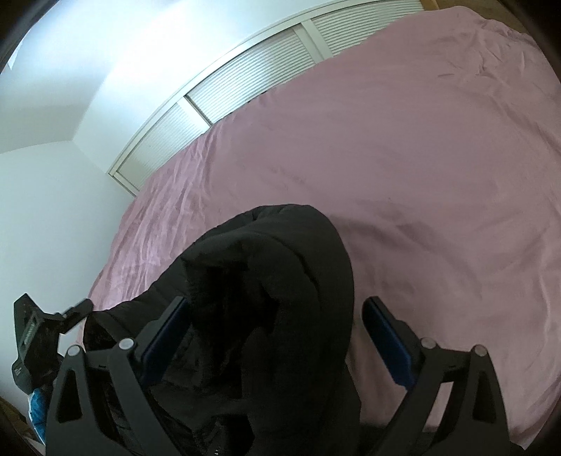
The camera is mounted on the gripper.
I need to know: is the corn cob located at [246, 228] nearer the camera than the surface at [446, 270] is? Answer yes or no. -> can't see any corn cob
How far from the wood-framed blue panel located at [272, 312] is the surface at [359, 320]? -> not in view
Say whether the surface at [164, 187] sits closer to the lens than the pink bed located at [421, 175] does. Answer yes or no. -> no
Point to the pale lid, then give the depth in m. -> pale lid not visible
